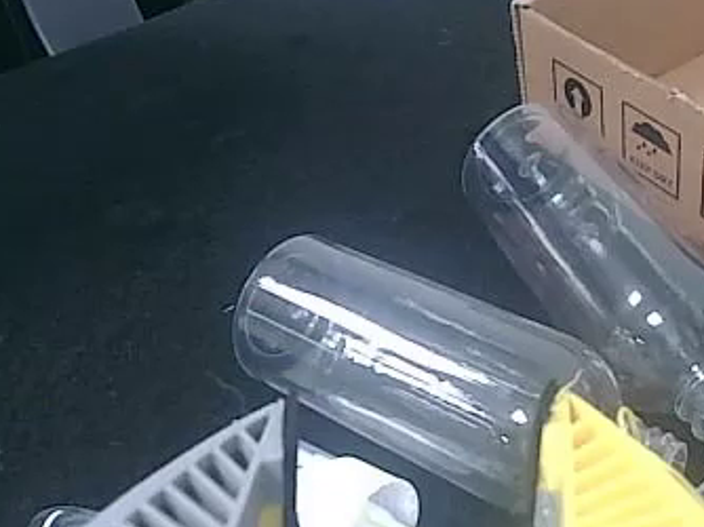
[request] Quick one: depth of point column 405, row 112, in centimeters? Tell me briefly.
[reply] It's roughly 39.1 cm from the lens.
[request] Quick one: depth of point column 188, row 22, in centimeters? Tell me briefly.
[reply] I'd estimate 48.5 cm.
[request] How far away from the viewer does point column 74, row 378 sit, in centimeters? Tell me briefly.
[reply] About 32.2 cm.
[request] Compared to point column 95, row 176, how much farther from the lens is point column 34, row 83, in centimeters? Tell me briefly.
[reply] Something like 6.5 cm.
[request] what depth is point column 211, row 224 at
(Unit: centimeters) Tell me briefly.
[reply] Roughly 36.5 cm.
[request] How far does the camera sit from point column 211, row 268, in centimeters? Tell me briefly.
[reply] I'd estimate 34.5 cm.
